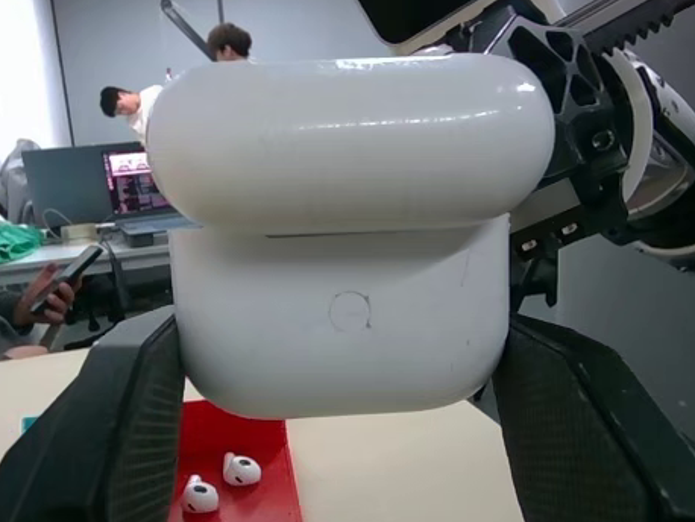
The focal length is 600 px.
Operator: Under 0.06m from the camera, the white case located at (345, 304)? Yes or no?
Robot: no
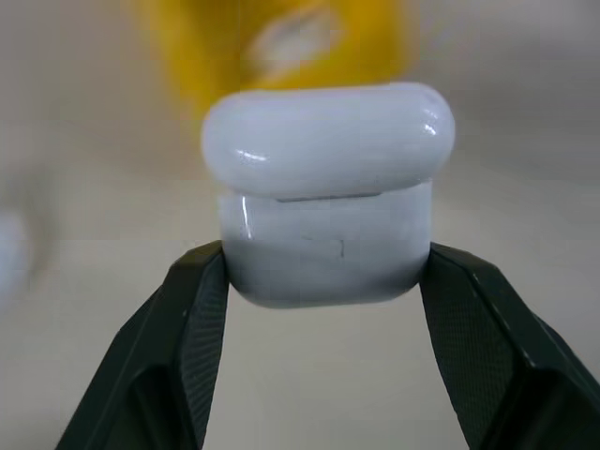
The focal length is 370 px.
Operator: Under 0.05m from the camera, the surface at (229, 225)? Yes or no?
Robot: no
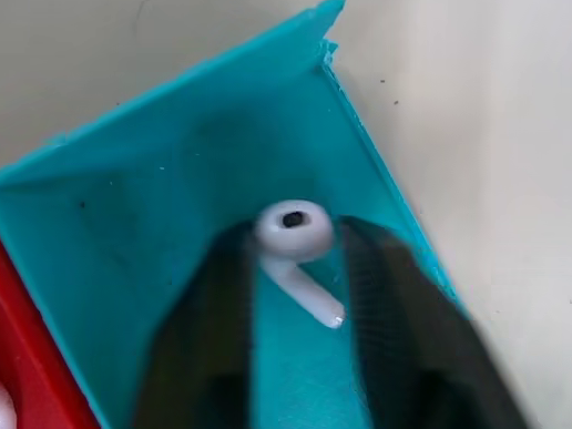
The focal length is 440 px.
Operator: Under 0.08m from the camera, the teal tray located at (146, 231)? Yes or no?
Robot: no
